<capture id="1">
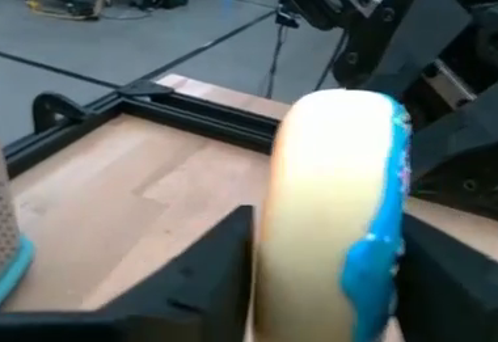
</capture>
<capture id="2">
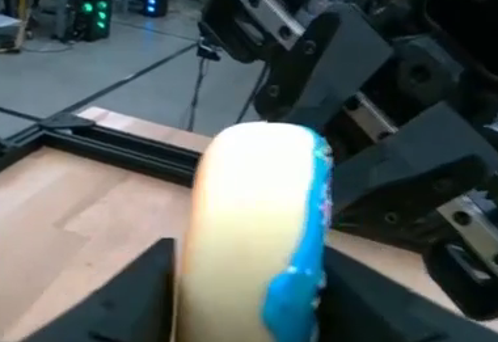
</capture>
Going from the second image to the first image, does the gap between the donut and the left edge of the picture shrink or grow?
Grow
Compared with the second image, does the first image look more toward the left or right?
Left
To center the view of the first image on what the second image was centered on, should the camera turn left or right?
Right
